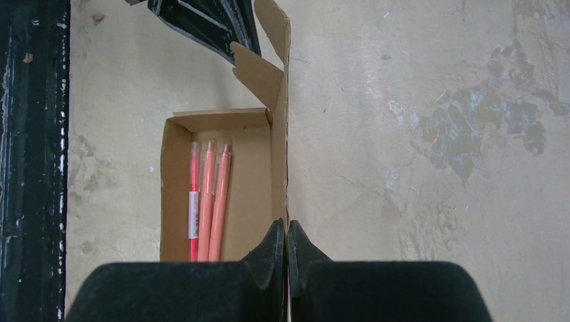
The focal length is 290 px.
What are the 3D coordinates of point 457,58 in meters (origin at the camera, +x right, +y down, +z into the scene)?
(0.190, -0.120, 0.328)

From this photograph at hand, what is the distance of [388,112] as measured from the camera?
32.2 cm

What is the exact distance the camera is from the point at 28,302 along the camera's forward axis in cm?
30.3

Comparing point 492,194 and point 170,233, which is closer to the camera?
point 170,233

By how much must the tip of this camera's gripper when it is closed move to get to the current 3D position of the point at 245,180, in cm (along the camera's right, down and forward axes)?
(-4.6, -1.9, 16.3)

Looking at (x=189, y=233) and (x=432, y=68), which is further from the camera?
(x=432, y=68)

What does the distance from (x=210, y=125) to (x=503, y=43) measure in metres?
0.343

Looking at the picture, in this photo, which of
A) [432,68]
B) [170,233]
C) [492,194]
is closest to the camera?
[170,233]

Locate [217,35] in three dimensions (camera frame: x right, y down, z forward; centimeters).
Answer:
(-5.6, -9.9, 22.3)

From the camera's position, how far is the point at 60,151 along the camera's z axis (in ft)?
1.067

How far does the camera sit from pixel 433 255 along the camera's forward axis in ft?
0.985

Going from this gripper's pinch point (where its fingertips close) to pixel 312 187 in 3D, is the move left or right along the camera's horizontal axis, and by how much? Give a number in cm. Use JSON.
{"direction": "right", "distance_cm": 2.6}

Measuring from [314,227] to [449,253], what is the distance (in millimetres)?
142

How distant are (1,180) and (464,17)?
1.823ft

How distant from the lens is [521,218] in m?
0.303

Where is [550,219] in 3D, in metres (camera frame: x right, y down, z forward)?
(0.273, 0.058, 0.302)

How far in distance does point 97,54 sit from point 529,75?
499 mm

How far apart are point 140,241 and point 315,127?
0.227m

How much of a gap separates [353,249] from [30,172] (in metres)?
0.365

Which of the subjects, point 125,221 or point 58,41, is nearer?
point 125,221

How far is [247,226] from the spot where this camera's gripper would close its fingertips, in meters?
0.167

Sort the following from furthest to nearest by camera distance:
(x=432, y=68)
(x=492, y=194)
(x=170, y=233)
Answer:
(x=432, y=68), (x=492, y=194), (x=170, y=233)

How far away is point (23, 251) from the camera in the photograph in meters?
0.310

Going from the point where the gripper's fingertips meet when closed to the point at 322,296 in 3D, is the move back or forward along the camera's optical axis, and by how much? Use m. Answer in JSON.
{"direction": "back", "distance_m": 0.113}

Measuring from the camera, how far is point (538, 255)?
29.7 centimetres

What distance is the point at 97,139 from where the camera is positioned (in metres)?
0.329

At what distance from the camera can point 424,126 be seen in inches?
12.56
